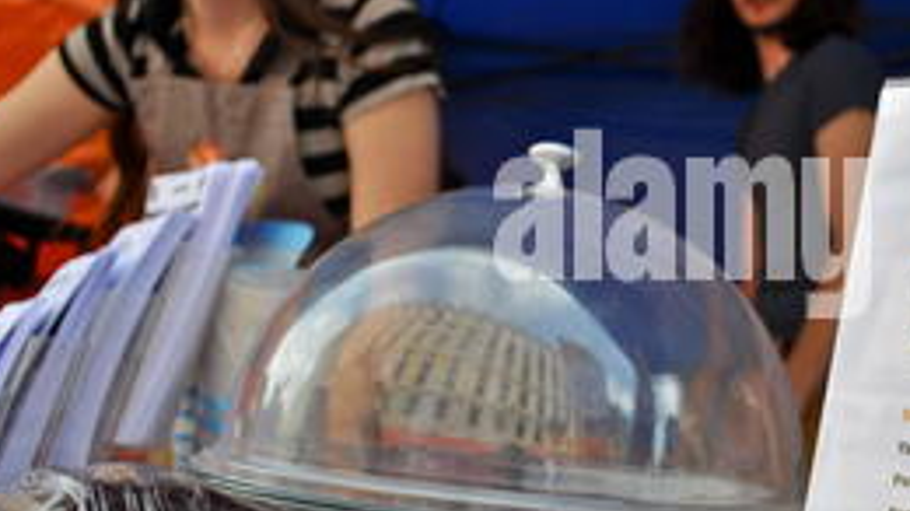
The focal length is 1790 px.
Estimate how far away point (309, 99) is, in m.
1.845
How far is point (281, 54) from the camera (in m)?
1.858
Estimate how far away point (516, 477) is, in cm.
98.8
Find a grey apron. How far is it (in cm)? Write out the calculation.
Pixel: (232, 138)
Endpoints: (138, 78), (344, 225)
Apparent size = sqrt((344 - 138)^2 + (225 - 78)^2) = 253 px
Real size ≈ 26.3 cm
Depth = focal length * real size / apparent size = 1790 * 26.3 / 253 = 186.1 cm
